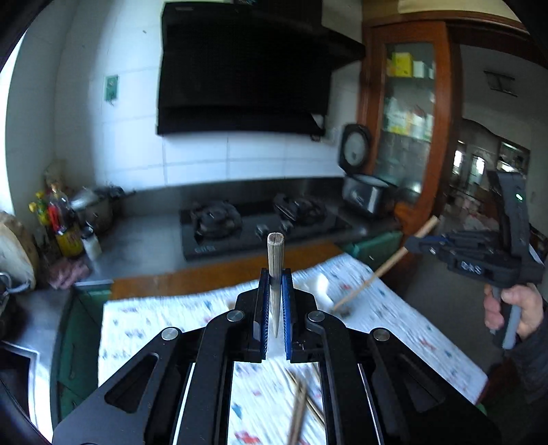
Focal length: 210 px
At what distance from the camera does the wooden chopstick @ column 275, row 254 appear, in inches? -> about 4.2 inches
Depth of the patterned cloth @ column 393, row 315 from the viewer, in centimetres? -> about 46.4 centimetres
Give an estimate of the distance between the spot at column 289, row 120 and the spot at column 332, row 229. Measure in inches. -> about 24.1 inches
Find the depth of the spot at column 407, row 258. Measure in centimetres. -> about 108.4 centimetres
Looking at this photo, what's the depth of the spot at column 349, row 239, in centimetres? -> about 88.3 centimetres
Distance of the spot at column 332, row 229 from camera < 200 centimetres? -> yes
